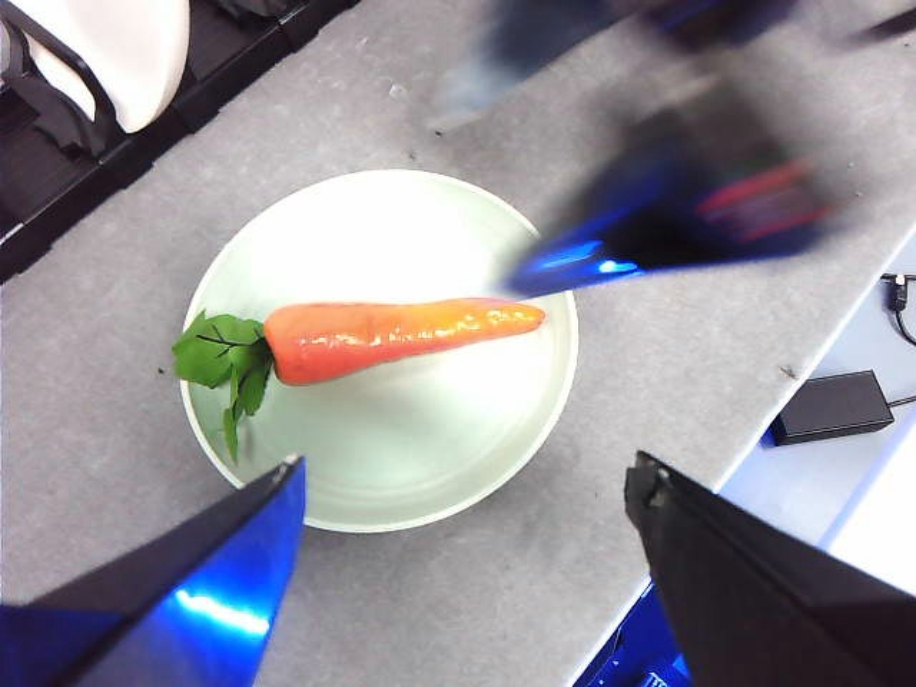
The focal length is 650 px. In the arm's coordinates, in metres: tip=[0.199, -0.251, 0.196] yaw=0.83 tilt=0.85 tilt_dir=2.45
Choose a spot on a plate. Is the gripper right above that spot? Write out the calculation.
Plate: pixel (408, 440)
Where the gripper would land: (493, 596)
Offset right in the image ≈ -0.041 m
Offset up in the image ≈ 0.073 m
Image right, in the arm's axes = (cos(yaw), sin(yaw)) = (cos(0.83), sin(0.83)) = (0.675, 0.738)
Image up, in the arm's axes = (-sin(yaw), cos(yaw)) = (-0.738, 0.675)
Move = offset right * image right + offset up * image up = -0.041 * (0.675, 0.738) + 0.073 * (-0.738, 0.675) = (-0.082, 0.019) m
New position = tip + move = (0.199, -0.251) + (-0.082, 0.019) = (0.117, -0.232) m
Length of the move = sqrt((-0.082)^2 + 0.019^2) = 0.084 m
Lined up (within 0.02 m)? 0.084 >= 0.02, so no
